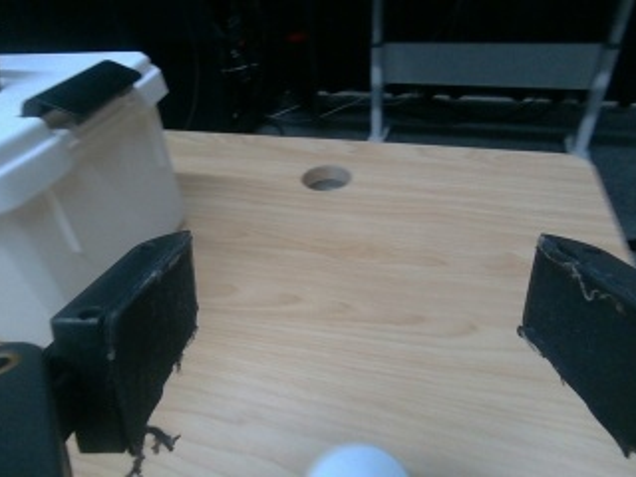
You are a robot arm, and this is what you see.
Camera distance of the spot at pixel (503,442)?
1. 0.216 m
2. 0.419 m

1.

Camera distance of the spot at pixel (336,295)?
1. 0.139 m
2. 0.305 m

2.

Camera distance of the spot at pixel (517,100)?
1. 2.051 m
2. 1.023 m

1.

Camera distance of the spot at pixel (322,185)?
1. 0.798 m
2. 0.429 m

2.

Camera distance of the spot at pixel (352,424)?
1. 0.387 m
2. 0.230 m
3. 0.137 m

2.

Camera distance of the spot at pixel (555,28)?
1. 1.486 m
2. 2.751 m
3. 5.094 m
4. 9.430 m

1.

